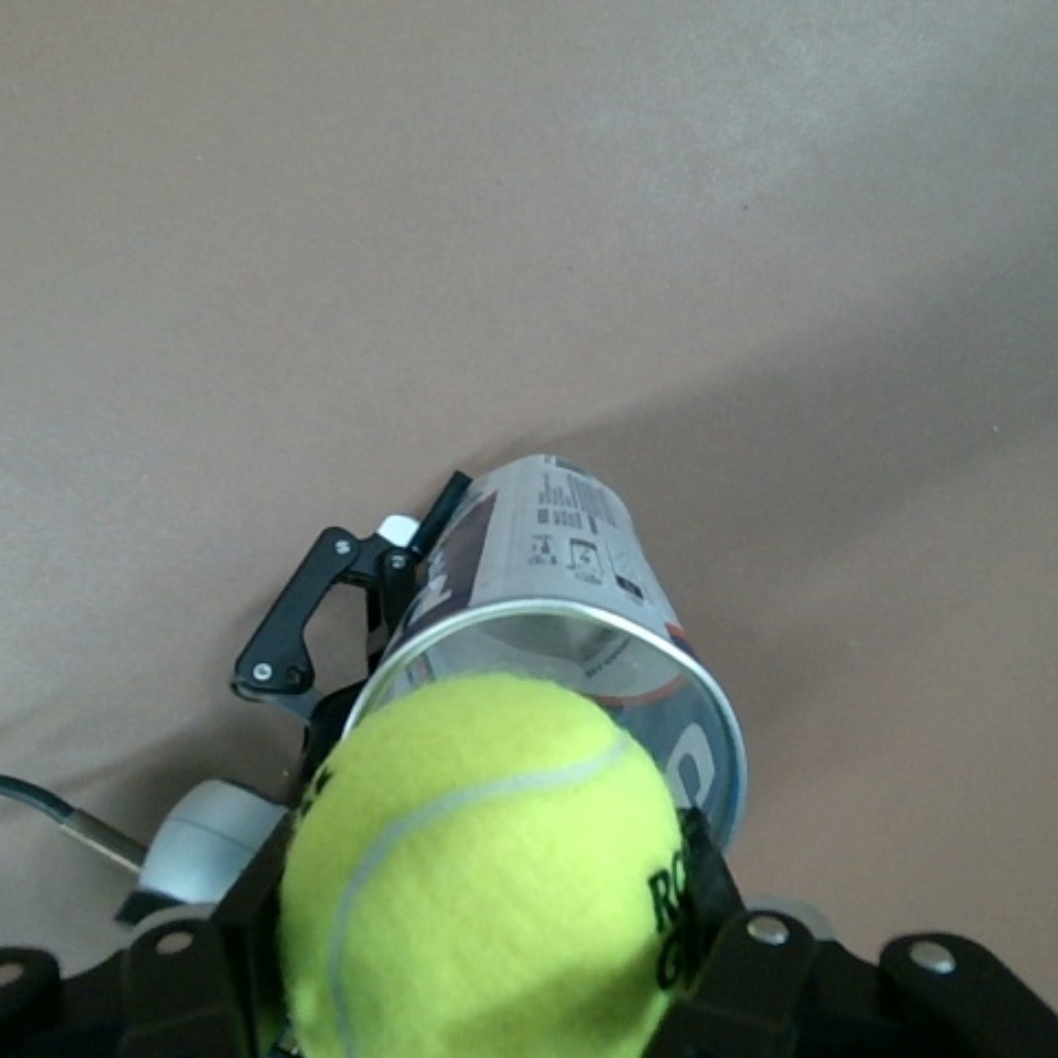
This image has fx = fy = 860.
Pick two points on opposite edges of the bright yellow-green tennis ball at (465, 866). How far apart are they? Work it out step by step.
True size ≈ 5.8 cm
Opposite edges: (287, 866), (679, 866)
Size in the image = 679 - 287 = 392 px
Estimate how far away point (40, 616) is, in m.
0.355
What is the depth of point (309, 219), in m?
0.331
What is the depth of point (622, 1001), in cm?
11.4
